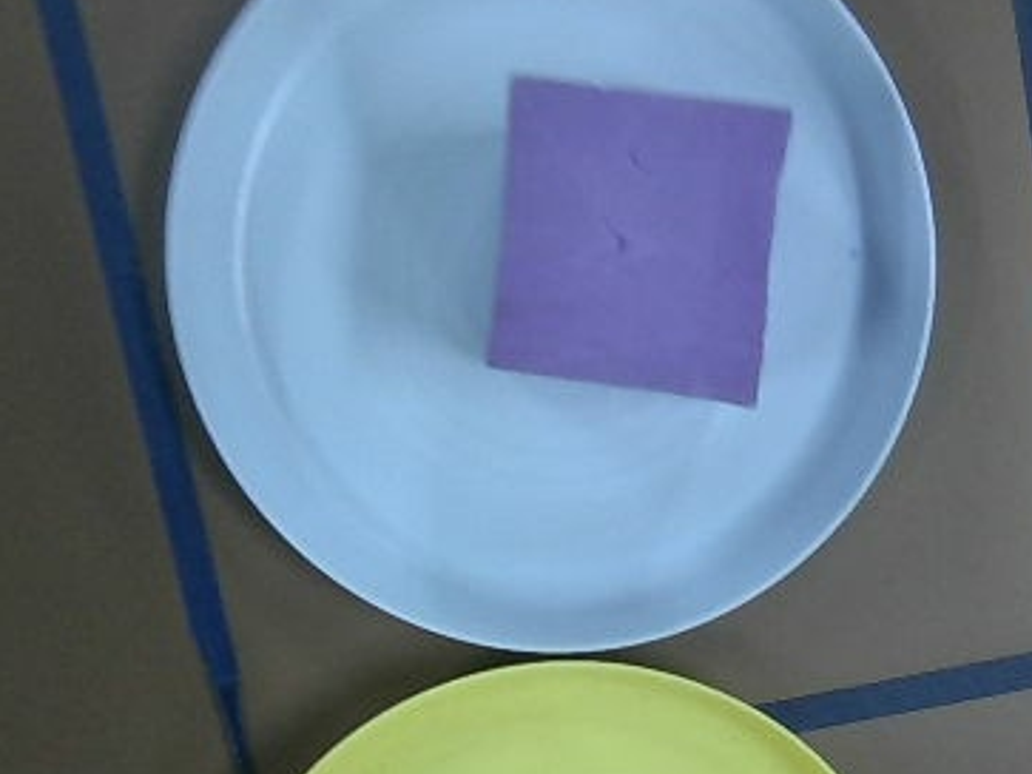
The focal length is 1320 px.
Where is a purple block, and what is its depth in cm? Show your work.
Location: (635, 234)
Edges: (502, 225), (768, 256)
Apparent size = sqrt((768 - 502)**2 + (256 - 225)**2) = 268 px
Real size ~ 6.1 cm
Depth = focal length * real size / apparent size = 1320 * 6.1 / 268 = 30.0 cm
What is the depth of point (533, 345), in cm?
30.6
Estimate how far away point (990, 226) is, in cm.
35.8
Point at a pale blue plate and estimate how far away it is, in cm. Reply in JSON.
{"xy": [325, 388], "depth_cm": 35.1}
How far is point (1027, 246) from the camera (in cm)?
35.9
